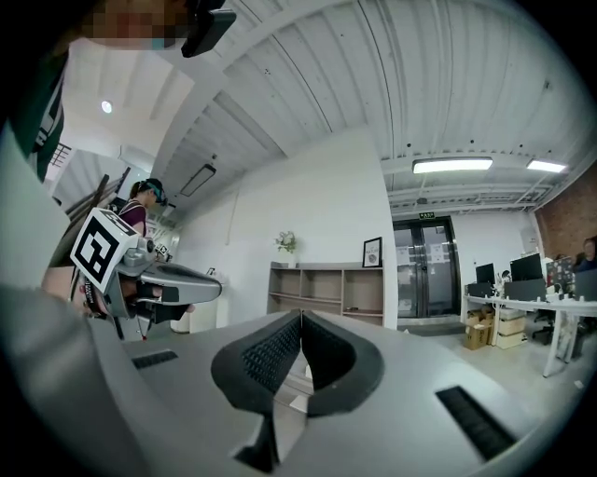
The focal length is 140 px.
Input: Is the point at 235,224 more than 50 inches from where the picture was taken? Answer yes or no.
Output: yes
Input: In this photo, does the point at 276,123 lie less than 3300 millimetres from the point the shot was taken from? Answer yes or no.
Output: yes
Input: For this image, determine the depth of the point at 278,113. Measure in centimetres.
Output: Its depth is about 128.4 centimetres.
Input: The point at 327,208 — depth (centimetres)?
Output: Looks like 122.6 centimetres.
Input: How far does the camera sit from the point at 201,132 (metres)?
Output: The depth is 1.416 metres.
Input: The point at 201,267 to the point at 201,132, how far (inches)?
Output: 84.6 inches or so.
